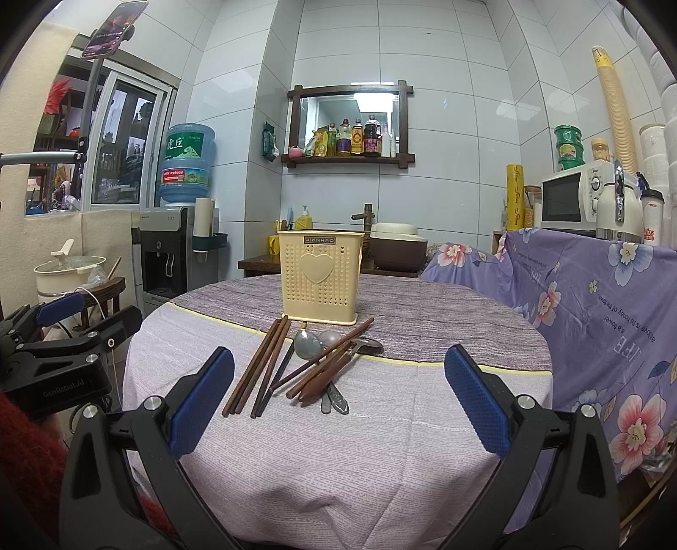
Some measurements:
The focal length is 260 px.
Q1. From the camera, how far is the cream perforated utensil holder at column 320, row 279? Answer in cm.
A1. 42.8 centimetres

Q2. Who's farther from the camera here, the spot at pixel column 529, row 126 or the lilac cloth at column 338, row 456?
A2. the spot at pixel column 529, row 126

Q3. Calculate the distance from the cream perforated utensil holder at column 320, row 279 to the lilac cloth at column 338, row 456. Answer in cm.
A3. 29.9 centimetres

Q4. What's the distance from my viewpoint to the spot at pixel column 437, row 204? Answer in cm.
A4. 135.5 centimetres

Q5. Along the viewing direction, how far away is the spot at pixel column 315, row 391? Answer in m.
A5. 0.233 metres

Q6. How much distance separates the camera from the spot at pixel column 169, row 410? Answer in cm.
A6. 6.1 centimetres

